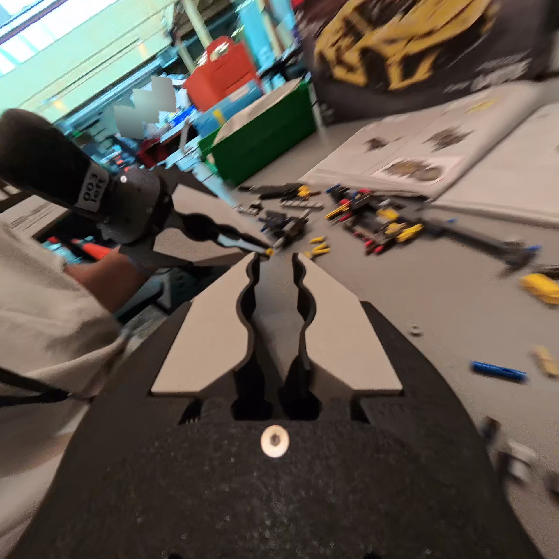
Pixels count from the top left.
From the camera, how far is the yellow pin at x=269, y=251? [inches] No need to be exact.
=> 8 in
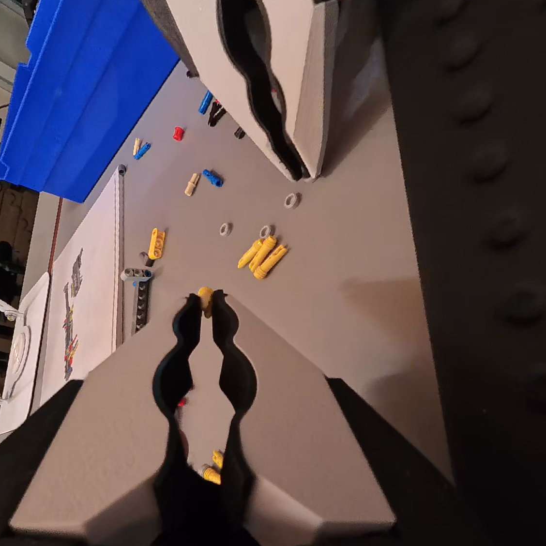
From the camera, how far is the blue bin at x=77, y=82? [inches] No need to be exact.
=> 15 in
